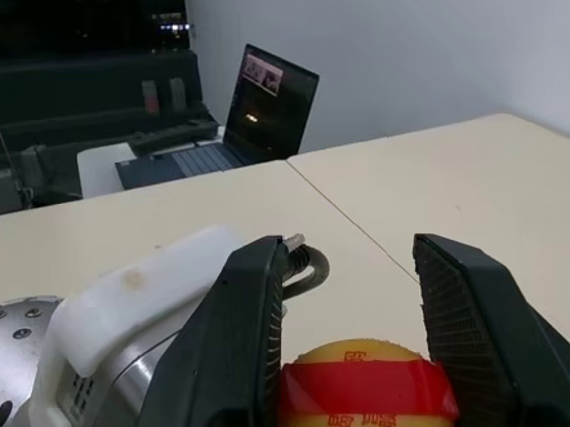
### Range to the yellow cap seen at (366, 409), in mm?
73

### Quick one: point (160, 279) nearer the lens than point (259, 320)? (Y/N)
N

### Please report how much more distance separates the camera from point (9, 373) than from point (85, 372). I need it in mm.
69

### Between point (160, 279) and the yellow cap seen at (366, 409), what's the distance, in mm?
54

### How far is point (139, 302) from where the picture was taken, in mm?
103

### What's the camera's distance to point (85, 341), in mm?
98

